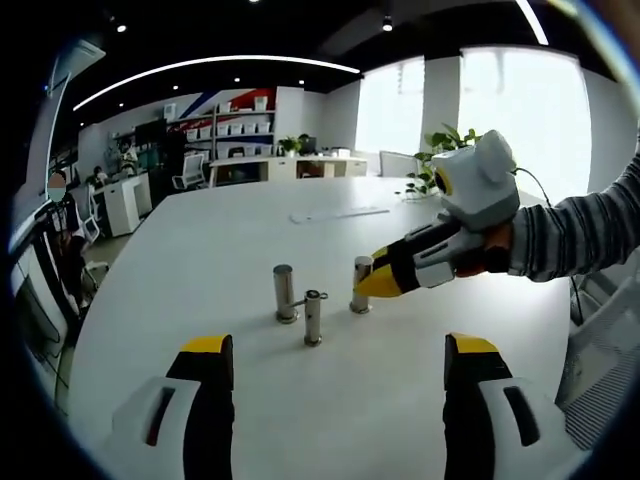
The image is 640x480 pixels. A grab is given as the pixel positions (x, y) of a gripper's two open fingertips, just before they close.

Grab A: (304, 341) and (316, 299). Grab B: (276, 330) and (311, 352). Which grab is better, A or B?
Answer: A

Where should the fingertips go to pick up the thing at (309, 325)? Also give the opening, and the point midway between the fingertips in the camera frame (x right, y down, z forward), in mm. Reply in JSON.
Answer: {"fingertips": [[296, 307], [332, 331]], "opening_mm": 44, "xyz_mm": [-19, 68, 184]}

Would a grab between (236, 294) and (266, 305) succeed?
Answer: No

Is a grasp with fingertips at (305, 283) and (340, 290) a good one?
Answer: No

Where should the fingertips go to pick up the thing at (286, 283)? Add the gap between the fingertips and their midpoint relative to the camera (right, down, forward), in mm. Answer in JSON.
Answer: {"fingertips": [[265, 290], [305, 296]], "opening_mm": 44, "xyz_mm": [-50, 51, 211]}

